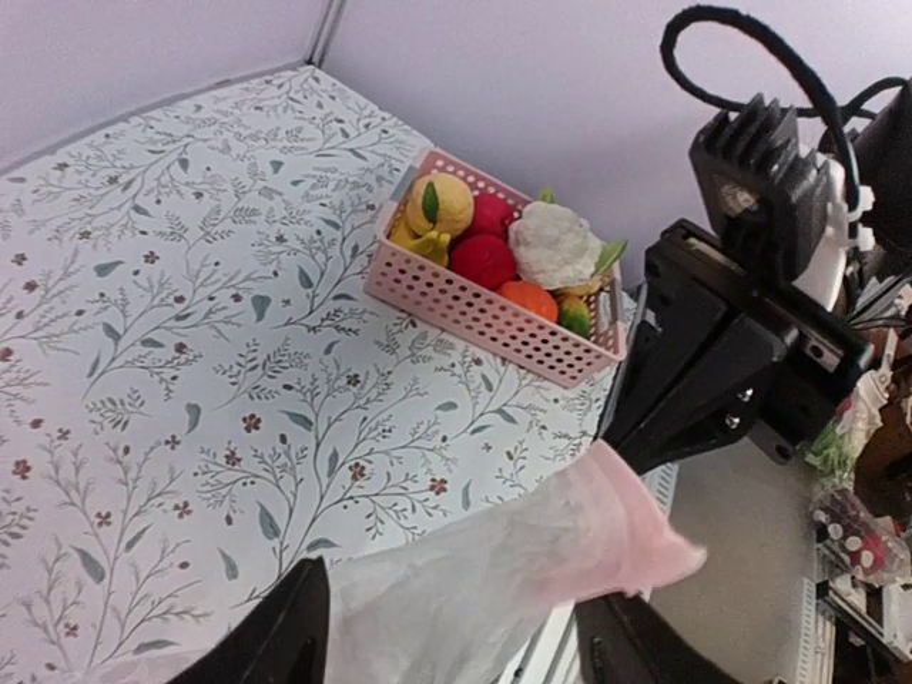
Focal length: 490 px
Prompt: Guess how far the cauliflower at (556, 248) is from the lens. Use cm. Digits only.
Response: 52.1

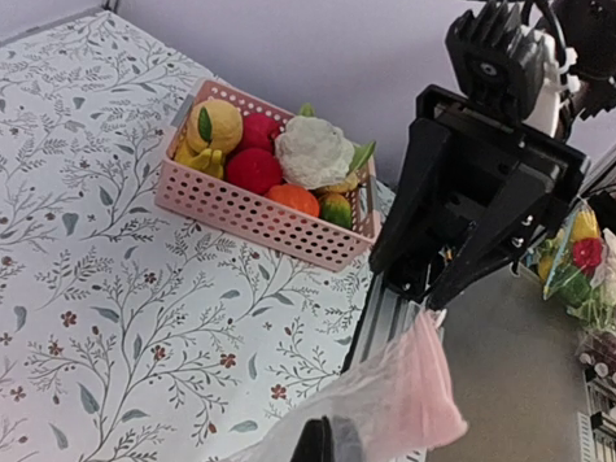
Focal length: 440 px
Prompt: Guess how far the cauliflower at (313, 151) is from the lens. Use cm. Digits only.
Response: 57.6

